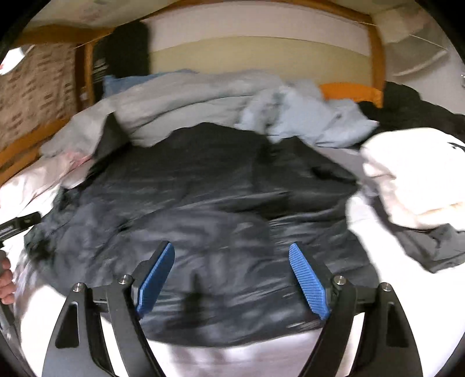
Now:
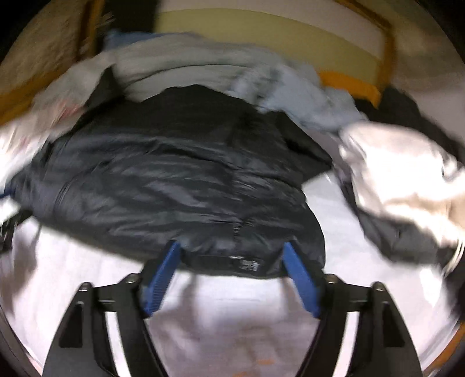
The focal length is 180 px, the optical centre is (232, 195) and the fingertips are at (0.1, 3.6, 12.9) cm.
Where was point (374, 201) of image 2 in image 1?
[408, 214]
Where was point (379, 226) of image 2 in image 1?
[417, 241]
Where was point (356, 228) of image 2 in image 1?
[397, 248]
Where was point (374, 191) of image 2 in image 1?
[406, 204]
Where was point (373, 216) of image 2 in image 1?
[409, 229]
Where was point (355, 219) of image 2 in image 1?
[394, 238]
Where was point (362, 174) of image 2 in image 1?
[393, 187]
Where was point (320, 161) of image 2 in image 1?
[346, 182]
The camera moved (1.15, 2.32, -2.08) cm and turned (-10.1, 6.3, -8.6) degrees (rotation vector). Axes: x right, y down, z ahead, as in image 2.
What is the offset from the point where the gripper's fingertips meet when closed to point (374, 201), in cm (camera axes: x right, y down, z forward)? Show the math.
Same point in image 1: (408, 214)
Lens distortion: too large to triangulate
Estimated depth ≈ 19.7 cm
Right of the camera ≈ 20.3 cm
Down from the camera ≈ 0.9 cm
Offset = (right, down, depth) − fingertips = (20.3, 0.9, 19.7) − (0.1, 3.6, 12.9) = (20.2, -2.7, 6.8) cm
Between the fingers? no
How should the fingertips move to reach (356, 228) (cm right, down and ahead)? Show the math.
Same point in image 1: (397, 248)
Lens distortion: too large to triangulate
Estimated depth ≈ 22.4 cm
Right of the camera ≈ 19.1 cm
Down from the camera ≈ 5.0 cm
Offset = (right, down, depth) − fingertips = (19.1, 5.0, 22.4) − (0.1, 3.6, 12.9) = (19.0, 1.4, 9.5) cm
Between the fingers? no
